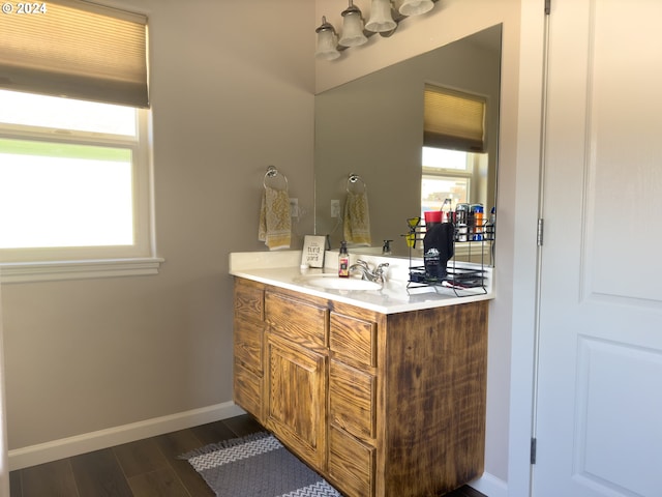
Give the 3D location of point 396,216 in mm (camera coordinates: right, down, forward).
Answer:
(329, -158, 2303)

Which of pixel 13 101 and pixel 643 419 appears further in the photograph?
pixel 13 101

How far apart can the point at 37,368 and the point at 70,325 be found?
227 millimetres

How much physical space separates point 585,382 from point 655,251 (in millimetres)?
508

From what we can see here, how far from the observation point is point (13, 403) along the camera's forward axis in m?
2.07

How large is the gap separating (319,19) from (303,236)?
1328 millimetres

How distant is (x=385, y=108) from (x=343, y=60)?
47cm

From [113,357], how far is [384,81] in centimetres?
196

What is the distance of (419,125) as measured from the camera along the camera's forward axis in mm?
2188

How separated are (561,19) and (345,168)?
130cm

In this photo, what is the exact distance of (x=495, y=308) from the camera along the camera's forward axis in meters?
1.84

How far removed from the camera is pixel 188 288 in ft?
8.11

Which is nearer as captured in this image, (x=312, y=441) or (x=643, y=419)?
(x=643, y=419)

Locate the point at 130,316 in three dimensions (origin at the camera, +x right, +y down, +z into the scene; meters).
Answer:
(-1.01, 0.34, 2.32)

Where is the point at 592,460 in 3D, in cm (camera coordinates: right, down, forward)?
(91, 74, 160)

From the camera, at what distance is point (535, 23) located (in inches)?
65.7

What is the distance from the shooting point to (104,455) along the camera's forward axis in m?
2.21

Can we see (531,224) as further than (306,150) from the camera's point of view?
No

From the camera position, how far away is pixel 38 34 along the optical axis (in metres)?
2.03

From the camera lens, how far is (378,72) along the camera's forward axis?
7.89 feet

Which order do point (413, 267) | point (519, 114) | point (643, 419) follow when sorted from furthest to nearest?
point (413, 267), point (519, 114), point (643, 419)

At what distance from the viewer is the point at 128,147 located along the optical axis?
2.34m

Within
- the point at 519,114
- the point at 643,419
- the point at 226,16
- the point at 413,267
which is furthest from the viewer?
the point at 226,16
